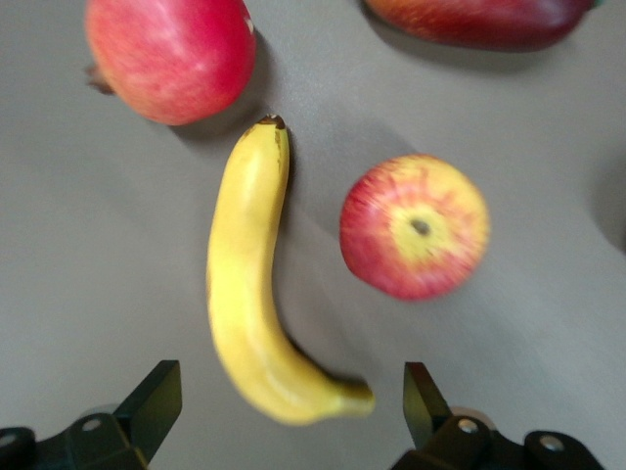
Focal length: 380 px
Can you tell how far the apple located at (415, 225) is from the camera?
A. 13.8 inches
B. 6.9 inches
B
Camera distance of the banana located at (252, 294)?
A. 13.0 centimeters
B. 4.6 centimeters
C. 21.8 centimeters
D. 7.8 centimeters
C
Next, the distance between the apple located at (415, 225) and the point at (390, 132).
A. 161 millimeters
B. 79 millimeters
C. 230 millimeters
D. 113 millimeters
B
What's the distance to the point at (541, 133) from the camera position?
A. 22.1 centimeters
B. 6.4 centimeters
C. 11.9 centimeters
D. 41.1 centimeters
A
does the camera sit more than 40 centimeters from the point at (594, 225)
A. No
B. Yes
A
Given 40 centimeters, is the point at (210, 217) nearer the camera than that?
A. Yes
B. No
A
